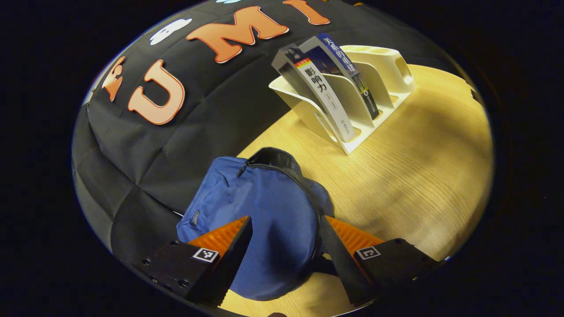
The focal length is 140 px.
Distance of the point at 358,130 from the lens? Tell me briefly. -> Roughly 0.278m.
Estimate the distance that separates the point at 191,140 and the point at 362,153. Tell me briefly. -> roughly 0.682m
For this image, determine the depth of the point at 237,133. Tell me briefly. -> It's about 0.633m away.
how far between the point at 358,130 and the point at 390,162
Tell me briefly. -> 0.122m or so.
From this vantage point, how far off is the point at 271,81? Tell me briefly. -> 0.521m from the camera.
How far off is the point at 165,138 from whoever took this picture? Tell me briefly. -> About 0.512m.
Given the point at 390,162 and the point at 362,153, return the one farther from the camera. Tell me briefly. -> The point at 362,153 lies farther out.
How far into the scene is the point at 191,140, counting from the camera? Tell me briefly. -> It's 0.571m away.
